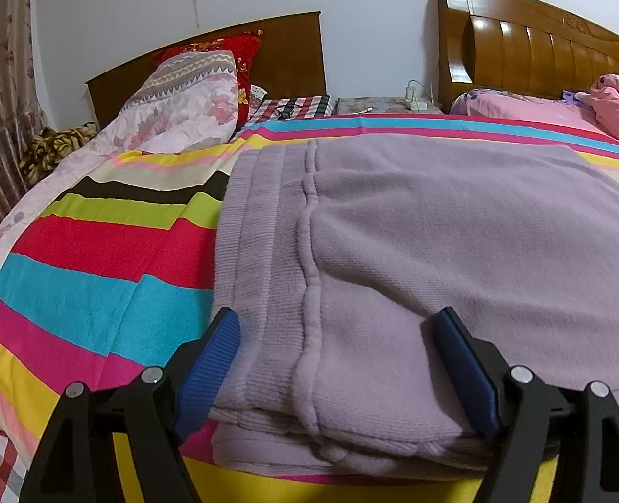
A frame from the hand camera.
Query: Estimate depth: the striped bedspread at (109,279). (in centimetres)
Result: roughly 21.1 centimetres
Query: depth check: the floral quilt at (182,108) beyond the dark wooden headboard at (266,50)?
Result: nope
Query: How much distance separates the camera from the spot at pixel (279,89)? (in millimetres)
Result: roughly 1400 millimetres
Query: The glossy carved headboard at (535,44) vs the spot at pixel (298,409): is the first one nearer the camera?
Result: nope
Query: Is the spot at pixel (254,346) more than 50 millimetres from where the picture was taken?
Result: yep
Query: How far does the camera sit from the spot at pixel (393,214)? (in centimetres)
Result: roughly 13.5 centimetres
